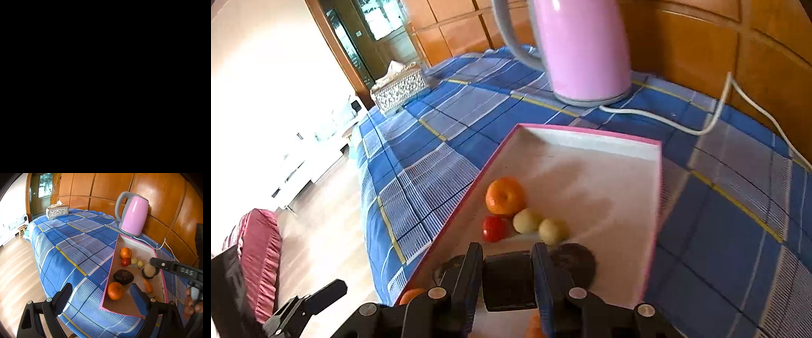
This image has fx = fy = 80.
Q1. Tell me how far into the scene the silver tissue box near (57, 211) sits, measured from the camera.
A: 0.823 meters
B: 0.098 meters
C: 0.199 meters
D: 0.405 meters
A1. D

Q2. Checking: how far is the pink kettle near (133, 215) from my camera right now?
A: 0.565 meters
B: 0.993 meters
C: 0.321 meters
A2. C

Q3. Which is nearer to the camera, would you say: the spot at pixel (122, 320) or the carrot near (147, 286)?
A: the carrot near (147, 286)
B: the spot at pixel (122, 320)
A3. B

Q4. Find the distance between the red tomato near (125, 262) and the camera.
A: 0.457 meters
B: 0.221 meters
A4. B

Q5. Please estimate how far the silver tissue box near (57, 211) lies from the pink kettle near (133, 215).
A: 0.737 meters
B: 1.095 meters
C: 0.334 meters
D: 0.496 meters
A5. D

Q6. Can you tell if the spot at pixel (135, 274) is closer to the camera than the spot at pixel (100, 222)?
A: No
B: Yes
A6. B

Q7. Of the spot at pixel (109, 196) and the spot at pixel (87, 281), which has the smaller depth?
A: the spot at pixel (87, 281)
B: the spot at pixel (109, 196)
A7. A

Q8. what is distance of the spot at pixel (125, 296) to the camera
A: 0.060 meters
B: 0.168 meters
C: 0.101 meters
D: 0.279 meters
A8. B

